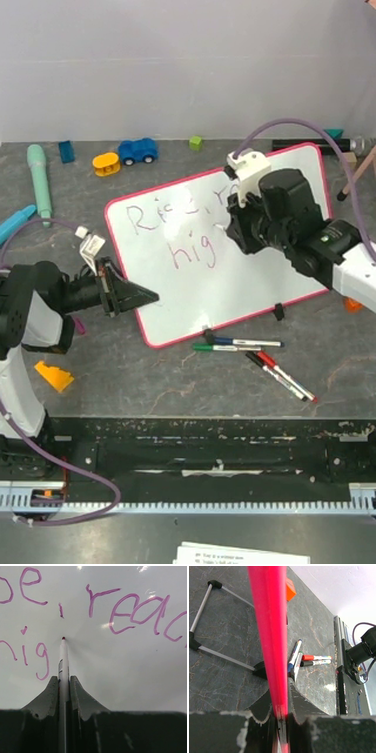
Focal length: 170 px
Question: Of the surface at (x=35, y=646) and the white marker at (x=63, y=663), which sits deeper in the scene?
Answer: My answer is the surface at (x=35, y=646).

Question: Find the depth of the surface at (x=14, y=614).
Answer: Looks like 6.8 inches.

Question: How far from the camera would you say the surface at (x=94, y=587) is?
Answer: Maybe 5.9 inches.

